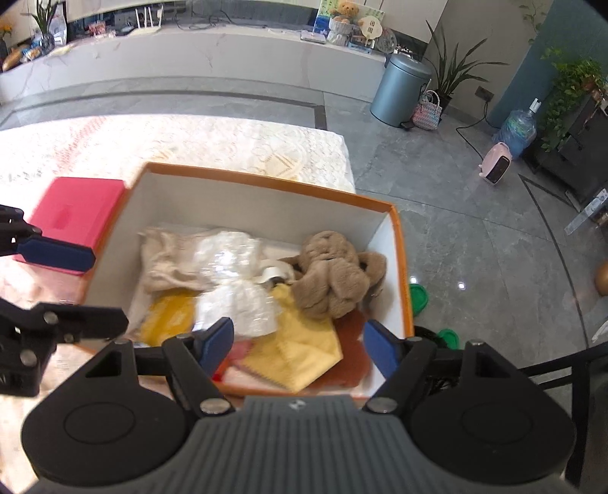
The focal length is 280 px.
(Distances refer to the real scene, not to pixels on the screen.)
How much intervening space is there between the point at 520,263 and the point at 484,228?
265 millimetres

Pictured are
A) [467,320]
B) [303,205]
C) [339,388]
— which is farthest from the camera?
[467,320]

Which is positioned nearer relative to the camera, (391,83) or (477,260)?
(477,260)

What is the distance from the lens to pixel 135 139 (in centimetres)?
45.1

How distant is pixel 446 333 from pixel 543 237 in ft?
3.91

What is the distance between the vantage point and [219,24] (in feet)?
4.12

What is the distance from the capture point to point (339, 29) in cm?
122.6

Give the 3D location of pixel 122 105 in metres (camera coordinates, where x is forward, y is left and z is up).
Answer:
(1.175, 0.970, 0.832)

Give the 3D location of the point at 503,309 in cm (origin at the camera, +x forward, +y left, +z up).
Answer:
(93.2, -82.9, -20.9)

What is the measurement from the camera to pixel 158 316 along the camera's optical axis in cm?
26.5

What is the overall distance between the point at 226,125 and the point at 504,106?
2210mm

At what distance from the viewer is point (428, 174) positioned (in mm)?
1270

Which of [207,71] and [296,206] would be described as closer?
[296,206]

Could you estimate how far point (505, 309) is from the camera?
3.067ft

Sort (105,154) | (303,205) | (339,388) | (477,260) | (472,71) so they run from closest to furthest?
(339,388) < (303,205) < (105,154) < (477,260) < (472,71)

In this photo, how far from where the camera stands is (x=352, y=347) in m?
0.30

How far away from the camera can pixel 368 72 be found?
4.427 feet

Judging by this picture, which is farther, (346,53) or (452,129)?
(452,129)

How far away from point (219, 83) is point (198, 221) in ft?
4.75

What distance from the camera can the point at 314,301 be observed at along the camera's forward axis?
0.28 m

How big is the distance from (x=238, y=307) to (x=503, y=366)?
0.23 meters

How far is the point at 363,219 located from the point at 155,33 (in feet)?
5.73

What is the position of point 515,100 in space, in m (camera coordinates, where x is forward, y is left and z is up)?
(1.469, -1.664, 1.218)
